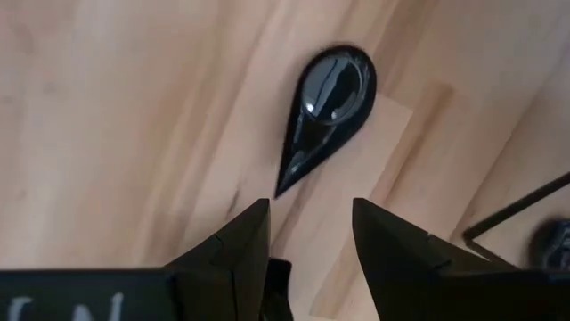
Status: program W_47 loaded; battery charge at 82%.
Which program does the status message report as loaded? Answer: W_47
Which side would I find the teardrop plate located at (325, 99) on relative to my fingers, left or right? Answer: right
How far must the end effector move forward until its tips are level with the teardrop plate located at (325, 99)? Answer: 68 mm
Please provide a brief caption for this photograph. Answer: Glossy black teardrop-shaped object near a gripper
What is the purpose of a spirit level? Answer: A spirit level is used to check whether a surface is horizontal or vertical.
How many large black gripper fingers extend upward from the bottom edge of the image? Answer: Two
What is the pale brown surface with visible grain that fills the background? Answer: It is a wooden surface, such as a tabletop.
